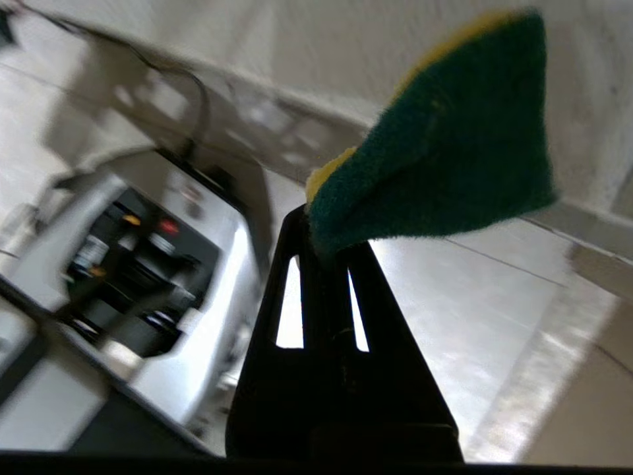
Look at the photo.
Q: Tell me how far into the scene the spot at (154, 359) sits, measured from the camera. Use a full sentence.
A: From the lens, the spot at (154, 359) is about 869 mm away.
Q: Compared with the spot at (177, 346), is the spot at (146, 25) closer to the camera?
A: yes
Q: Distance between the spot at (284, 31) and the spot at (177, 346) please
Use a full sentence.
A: Going straight from the spot at (284, 31) to the spot at (177, 346) covers 783 mm.
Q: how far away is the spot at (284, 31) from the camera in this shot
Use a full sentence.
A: The distance between the camera and the spot at (284, 31) comes out to 236 mm.
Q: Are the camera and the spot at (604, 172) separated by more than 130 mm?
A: yes
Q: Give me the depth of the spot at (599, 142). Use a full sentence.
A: From the viewpoint of this photo, the spot at (599, 142) is 238 mm away.
